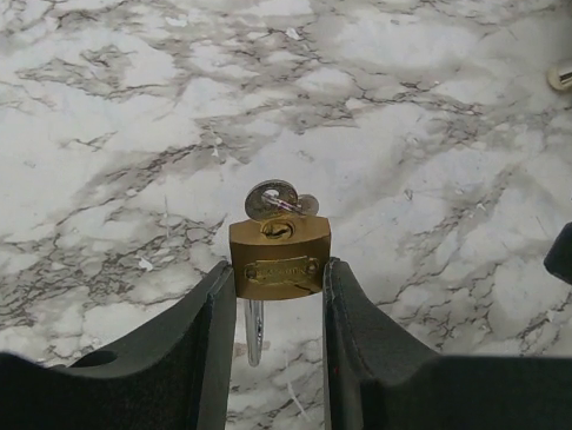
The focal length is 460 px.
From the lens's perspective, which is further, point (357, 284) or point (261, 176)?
point (261, 176)

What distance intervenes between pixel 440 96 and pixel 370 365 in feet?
1.094

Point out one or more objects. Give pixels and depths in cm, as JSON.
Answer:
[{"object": "padlock", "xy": [280, 257], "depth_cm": 13.9}]

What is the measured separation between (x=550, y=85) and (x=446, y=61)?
0.323 feet

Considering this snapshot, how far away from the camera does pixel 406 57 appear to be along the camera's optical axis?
1.208 feet

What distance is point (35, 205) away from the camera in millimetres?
278

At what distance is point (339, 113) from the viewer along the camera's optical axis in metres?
0.339

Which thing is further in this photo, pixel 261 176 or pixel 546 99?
pixel 546 99

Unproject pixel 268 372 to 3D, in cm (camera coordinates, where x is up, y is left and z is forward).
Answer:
(-9.3, 1.0, 27.3)

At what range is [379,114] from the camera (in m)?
0.346

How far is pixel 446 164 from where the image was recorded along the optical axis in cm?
34.3

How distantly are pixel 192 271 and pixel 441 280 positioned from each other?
0.547 feet

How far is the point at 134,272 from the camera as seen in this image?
277 mm

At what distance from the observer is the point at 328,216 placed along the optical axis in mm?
312

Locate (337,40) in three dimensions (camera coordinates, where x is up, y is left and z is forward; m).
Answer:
(0.137, -0.040, 0.360)

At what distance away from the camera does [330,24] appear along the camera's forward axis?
1.194 feet

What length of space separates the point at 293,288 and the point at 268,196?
1.18 inches

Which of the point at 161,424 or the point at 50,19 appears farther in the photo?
the point at 50,19
